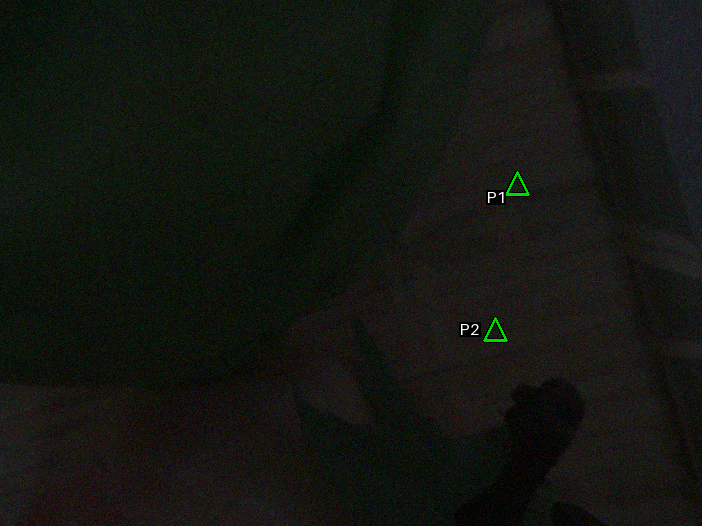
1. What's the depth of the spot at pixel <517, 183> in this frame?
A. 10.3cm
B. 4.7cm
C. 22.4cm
A. 10.3cm
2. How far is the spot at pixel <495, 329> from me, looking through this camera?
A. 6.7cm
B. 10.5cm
B. 10.5cm
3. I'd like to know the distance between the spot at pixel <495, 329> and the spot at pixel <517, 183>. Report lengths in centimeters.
1.9cm
